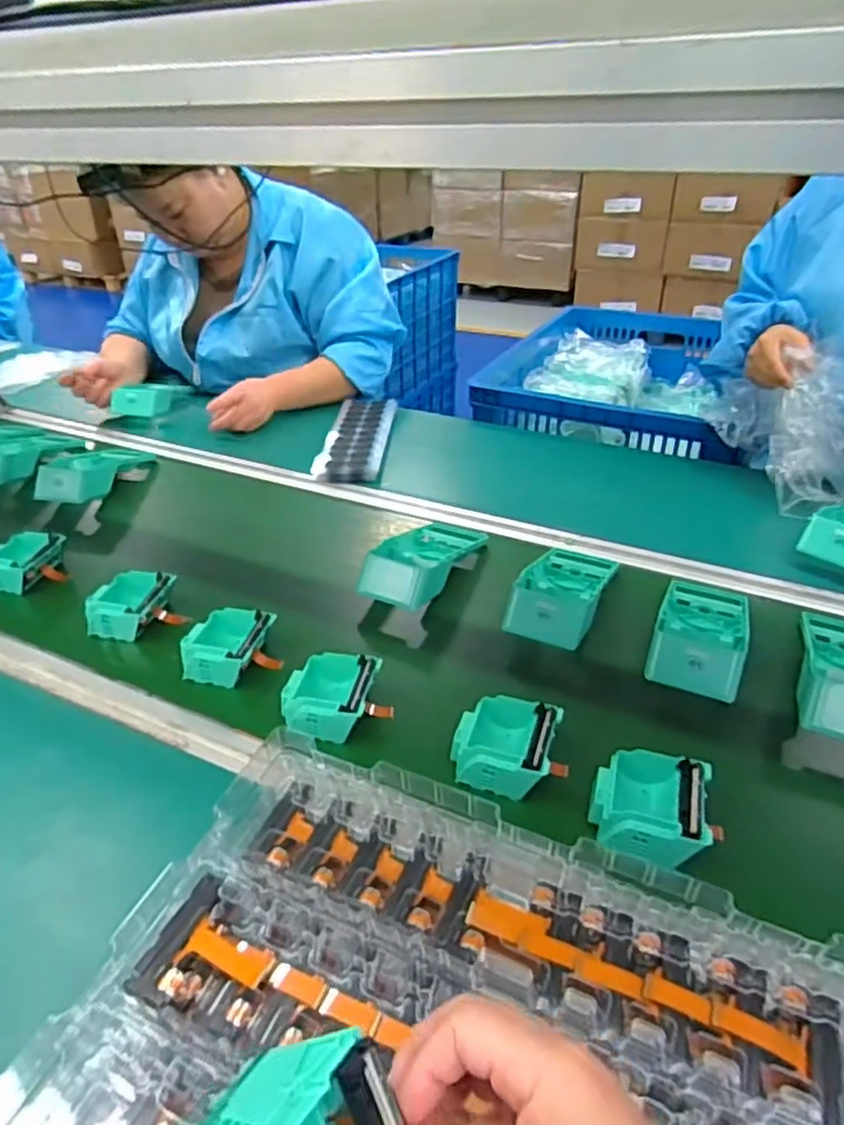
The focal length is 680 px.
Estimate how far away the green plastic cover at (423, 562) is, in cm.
80.3
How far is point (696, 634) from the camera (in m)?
0.66
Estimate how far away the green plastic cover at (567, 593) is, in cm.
74.3
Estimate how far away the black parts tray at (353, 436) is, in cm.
113.3
